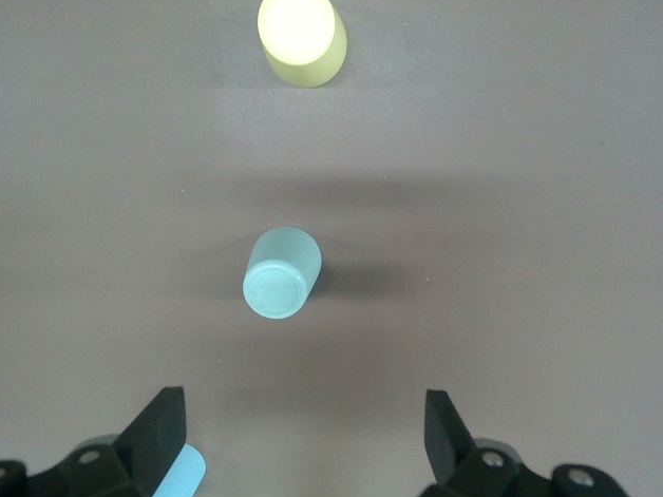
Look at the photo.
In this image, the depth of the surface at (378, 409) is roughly four hundred eighty-seven millimetres.
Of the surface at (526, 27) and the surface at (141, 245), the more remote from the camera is the surface at (141, 245).
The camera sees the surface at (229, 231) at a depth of four hundred twenty-six millimetres.
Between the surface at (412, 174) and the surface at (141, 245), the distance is two hundred ninety millimetres.
